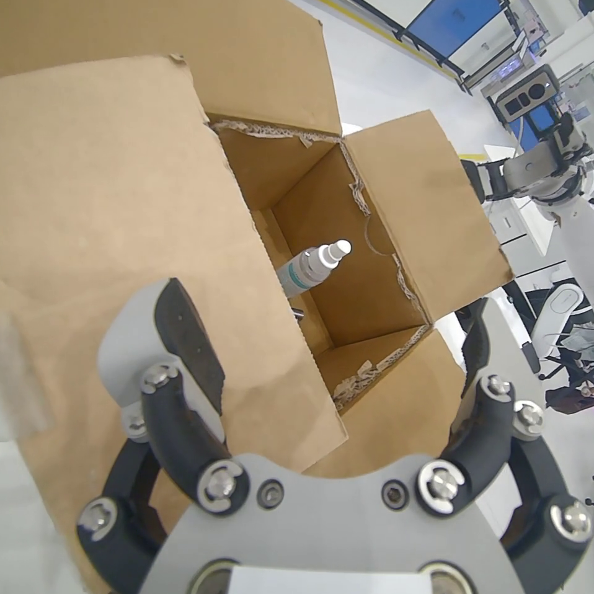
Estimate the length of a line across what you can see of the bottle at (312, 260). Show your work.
Real size: about 3.7 cm
Edges: (306, 249), (324, 280)
Size in pixels = sqrt((324 - 306)^2 + (280 - 249)^2) = 36 px
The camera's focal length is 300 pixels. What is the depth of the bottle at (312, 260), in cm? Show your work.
Depth = focal length * real size / size in pixels = 300 * 3.7 / 36 = 30.8 cm
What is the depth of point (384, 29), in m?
2.943
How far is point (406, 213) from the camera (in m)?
0.331
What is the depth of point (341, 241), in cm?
28.9
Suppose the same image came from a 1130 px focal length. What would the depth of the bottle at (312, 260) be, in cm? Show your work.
Depth = focal length * real size / size in pixels = 1130 * 3.7 / 36 = 116.1 cm
